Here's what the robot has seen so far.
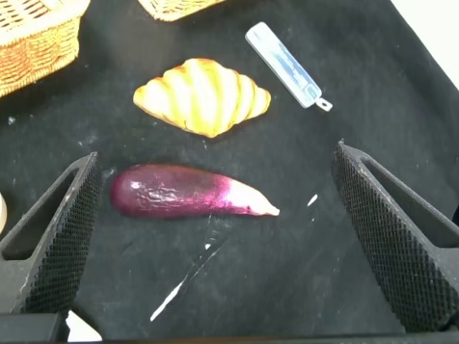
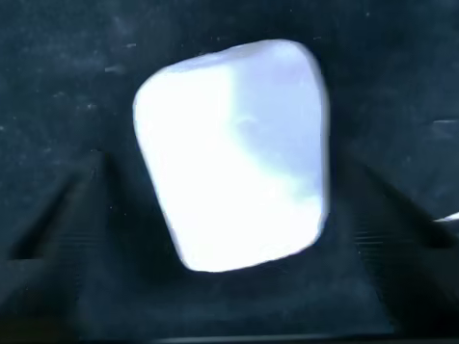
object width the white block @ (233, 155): 63 mm
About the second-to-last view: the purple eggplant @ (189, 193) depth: 264 mm
